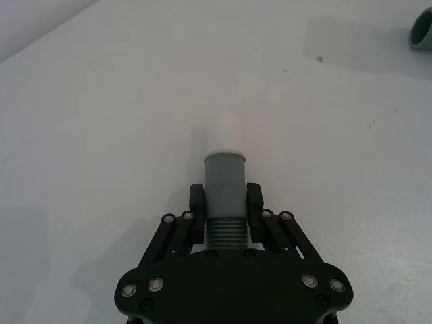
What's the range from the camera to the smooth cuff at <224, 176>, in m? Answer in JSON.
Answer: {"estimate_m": 0.168}
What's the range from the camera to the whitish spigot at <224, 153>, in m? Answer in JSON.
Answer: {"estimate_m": 0.170}
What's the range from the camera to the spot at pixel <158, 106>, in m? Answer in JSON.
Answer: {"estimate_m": 0.230}
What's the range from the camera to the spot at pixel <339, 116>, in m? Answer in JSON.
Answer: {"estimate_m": 0.220}
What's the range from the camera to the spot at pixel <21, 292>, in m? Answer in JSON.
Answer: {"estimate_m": 0.177}
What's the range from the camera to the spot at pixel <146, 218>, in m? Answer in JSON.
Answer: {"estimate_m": 0.192}
